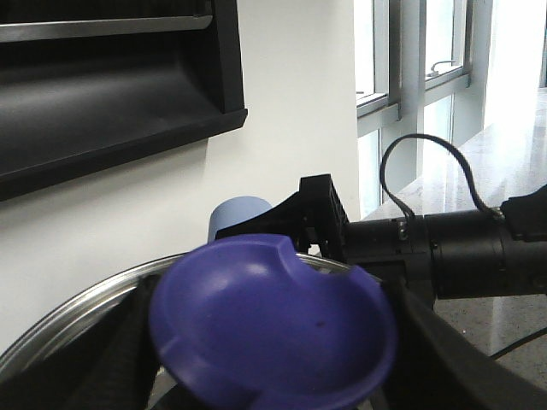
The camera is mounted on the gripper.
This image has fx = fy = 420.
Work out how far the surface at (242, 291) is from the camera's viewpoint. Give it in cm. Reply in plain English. Roughly 10.1 centimetres from the viewpoint.
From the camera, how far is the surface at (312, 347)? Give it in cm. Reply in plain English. 8.9 centimetres or so.
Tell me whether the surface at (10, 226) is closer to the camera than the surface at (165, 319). no
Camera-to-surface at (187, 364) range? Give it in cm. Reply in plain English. About 8.0 centimetres from the camera.
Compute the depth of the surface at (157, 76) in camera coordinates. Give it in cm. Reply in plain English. I'd estimate 47.2 centimetres.
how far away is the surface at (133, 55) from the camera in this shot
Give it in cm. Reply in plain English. 45.5 centimetres.
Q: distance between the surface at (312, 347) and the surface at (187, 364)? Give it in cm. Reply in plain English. I get 2.6 centimetres.
